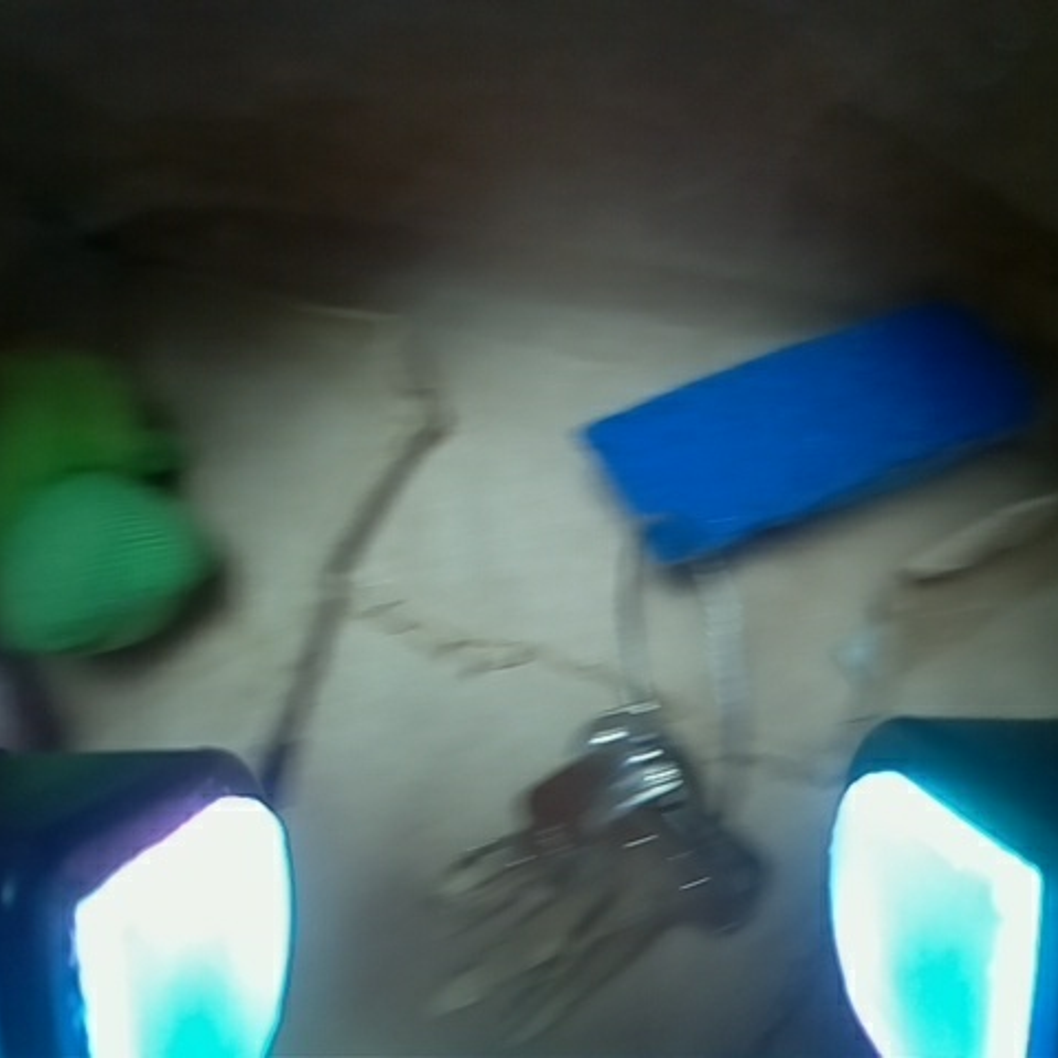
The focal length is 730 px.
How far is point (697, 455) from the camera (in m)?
0.123
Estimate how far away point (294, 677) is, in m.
0.142
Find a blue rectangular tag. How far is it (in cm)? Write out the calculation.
Position in the image: (810, 430)
Edge pixels: (623, 499), (1006, 348)
Span in pixels = sqrt((1006 - 623)^2 + (499 - 348)^2) = 412 px
Real span ≈ 7.0 cm
Depth = focal length * real span / span in pixels = 730 * 7.0 / 412 = 12.4 cm
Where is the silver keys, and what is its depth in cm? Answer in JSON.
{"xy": [600, 847], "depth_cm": 12.8}
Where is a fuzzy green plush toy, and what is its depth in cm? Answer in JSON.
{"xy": [60, 519], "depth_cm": 12.4}
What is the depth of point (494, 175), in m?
0.142
